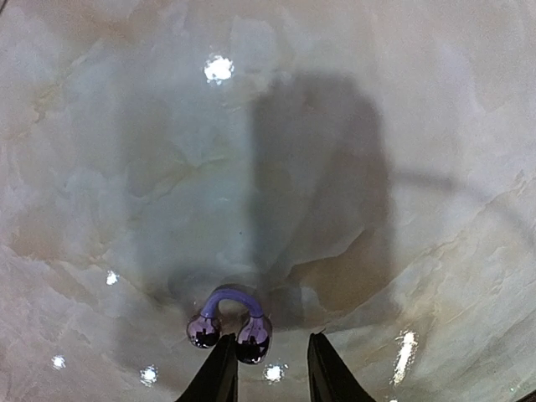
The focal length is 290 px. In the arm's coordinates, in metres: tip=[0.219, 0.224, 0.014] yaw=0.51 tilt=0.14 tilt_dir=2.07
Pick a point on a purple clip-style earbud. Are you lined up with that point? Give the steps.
Purple clip-style earbud: at (203, 330)
Going straight down, the gripper lands at: (272, 347)
Offset right in the picture ~ -0.024 m
Offset up in the picture ~ 0.006 m
Picture right, in the arm's axes = (cos(yaw), sin(yaw)) = (cos(0.51), sin(0.51)) = (0.873, 0.488)
Picture up, in the arm's axes = (-sin(yaw), cos(yaw)) = (-0.488, 0.873)
Move = offset right * picture right + offset up * picture up = -0.024 * (0.873, 0.488) + 0.006 * (-0.488, 0.873) = (-0.024, -0.006) m
Target = tip + move = (0.219, 0.224) + (-0.024, -0.006) = (0.195, 0.218) m
Length of the move = sqrt((-0.024)**2 + (-0.006)**2) = 0.025 m
Lined up (within 0.02 m)? 0.025 >= 0.02, so no
